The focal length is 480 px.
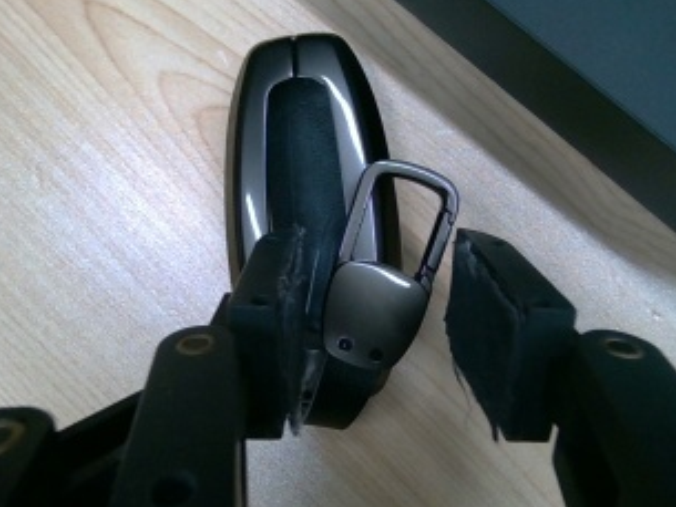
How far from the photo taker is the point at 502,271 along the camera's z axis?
0.080m

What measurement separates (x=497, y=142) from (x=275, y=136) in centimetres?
5.6

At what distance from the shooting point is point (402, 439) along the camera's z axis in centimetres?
12.4

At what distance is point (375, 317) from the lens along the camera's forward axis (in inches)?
3.81

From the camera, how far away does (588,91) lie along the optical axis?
9.6 cm

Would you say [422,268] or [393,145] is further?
[393,145]

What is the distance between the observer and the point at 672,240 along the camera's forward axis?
0.390 feet

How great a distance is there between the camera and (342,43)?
0.114 meters

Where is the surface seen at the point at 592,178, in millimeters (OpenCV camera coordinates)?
(64, -19, 121)

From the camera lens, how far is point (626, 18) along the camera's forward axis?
11.8 cm

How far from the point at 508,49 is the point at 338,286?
6.4cm

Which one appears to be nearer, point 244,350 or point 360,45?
point 244,350

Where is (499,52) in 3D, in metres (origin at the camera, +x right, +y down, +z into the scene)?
(0.036, -0.046, 0.108)

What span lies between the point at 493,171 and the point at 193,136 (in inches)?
3.13

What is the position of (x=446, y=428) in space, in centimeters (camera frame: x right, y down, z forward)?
(2.8, 4.5, 12.3)

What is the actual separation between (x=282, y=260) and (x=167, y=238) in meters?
0.061

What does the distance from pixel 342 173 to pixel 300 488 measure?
0.269 ft

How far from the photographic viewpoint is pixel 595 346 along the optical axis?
0.068 m

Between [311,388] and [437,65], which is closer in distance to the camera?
[311,388]

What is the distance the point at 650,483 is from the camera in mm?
47

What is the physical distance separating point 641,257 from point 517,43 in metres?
0.062
